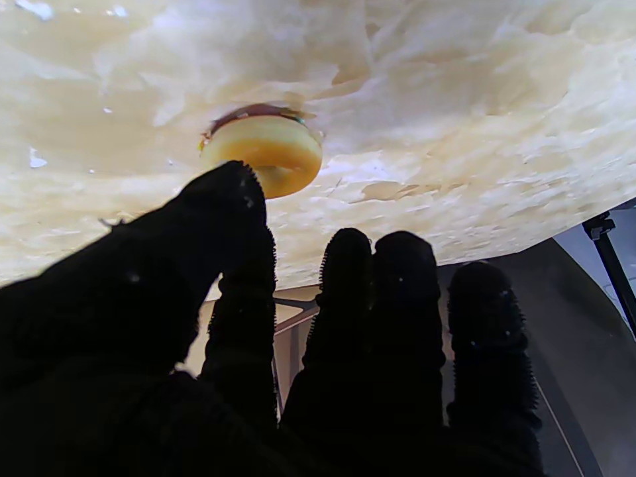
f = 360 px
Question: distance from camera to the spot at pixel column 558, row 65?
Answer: around 14.8 cm

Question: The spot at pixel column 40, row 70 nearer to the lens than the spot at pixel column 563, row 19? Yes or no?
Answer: yes

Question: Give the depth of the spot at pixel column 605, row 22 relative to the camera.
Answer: around 13.1 cm

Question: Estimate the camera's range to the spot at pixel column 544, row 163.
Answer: around 23.6 cm

